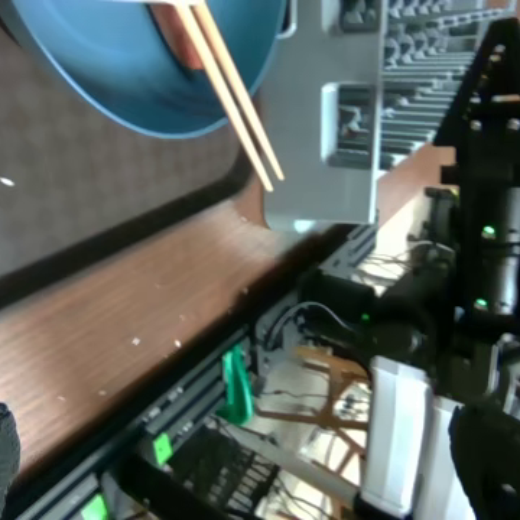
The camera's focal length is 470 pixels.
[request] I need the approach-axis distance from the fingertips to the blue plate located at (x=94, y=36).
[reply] roughly 20.5 cm
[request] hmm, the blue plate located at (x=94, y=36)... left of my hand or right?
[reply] left
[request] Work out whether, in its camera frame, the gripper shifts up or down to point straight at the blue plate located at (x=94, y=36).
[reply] up
